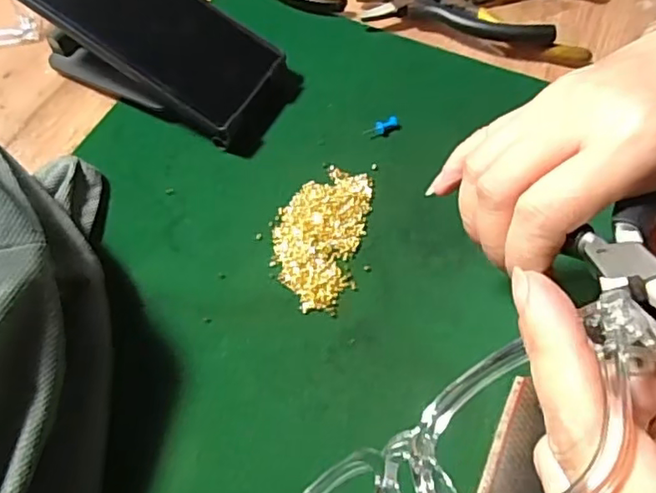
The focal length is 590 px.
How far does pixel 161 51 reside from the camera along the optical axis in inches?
13.53

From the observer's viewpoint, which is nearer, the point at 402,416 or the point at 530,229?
the point at 530,229

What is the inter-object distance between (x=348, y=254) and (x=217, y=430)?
0.369 ft

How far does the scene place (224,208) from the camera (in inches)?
13.40

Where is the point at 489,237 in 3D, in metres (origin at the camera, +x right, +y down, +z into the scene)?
(0.058, -0.003, 0.219)

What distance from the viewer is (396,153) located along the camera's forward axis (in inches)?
14.19

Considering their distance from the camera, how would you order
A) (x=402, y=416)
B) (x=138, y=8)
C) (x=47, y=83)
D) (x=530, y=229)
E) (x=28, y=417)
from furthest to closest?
(x=47, y=83)
(x=138, y=8)
(x=402, y=416)
(x=28, y=417)
(x=530, y=229)

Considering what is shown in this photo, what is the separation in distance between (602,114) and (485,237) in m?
0.056

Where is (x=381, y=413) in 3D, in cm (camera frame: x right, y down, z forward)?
(2.5, 7.8, 28.5)

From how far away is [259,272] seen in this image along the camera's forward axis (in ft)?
1.054

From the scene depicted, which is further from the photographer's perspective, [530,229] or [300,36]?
[300,36]

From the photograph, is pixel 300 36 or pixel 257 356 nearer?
pixel 257 356

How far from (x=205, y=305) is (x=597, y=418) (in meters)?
0.216

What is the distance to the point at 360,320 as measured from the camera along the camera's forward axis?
30.9cm

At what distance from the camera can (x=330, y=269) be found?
1.046 ft

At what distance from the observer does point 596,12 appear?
1.409 feet

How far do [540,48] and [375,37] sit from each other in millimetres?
110

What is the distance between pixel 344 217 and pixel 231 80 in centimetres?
10.9

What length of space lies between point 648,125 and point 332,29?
0.909 ft

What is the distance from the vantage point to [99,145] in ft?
1.183

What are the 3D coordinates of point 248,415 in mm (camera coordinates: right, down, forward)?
(-38, 79, 283)

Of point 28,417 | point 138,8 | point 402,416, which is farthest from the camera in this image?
point 138,8

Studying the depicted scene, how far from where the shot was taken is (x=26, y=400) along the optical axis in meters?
0.221
